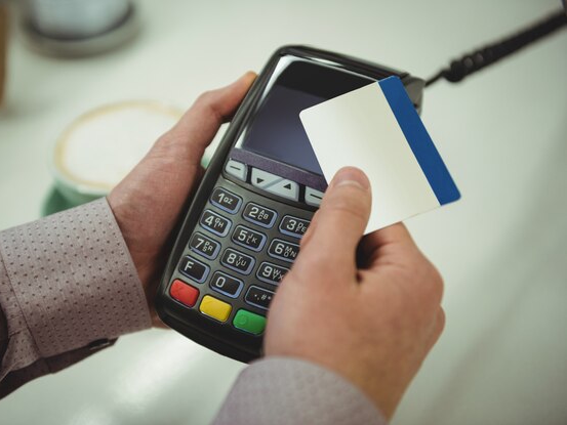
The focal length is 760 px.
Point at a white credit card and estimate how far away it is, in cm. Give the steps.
Pixel: (381, 150)
Edge pixels: (332, 98), (437, 205)
Span in the image = sqrt((437 - 332)^2 + (205 - 98)^2) = 150 px
Actual span ≈ 8.8 cm
Distance from the camera = focal length * actual span / span in the image = 760 * 8.8 / 150 = 44.6 cm
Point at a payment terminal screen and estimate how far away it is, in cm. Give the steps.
Pixel: (287, 107)
Edge pixels: (261, 155), (330, 67)
Span in the image = sqrt((330 - 261)^2 + (155 - 67)^2) = 112 px
Actual span ≈ 7.1 cm
Distance from the camera = focal length * actual span / span in the image = 760 * 7.1 / 112 = 48.2 cm
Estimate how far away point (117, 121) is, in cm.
60.2
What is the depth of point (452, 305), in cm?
52.2
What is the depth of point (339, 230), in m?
0.393
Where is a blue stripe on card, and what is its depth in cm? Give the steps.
Pixel: (419, 140)
Edge pixels: (387, 78), (451, 201)
Span in the image = sqrt((451 - 387)^2 + (201 - 78)^2) = 139 px
Actual span ≈ 8.2 cm
Distance from the camera = focal length * actual span / span in the image = 760 * 8.2 / 139 = 44.8 cm
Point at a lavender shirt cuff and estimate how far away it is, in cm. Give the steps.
Pixel: (72, 279)
Edge pixels: (27, 225), (117, 336)
Span in the image = sqrt((117 - 27)^2 + (336 - 225)^2) = 143 px
Actual span ≈ 8.7 cm
Distance from the camera = focal length * actual span / span in the image = 760 * 8.7 / 143 = 46.2 cm
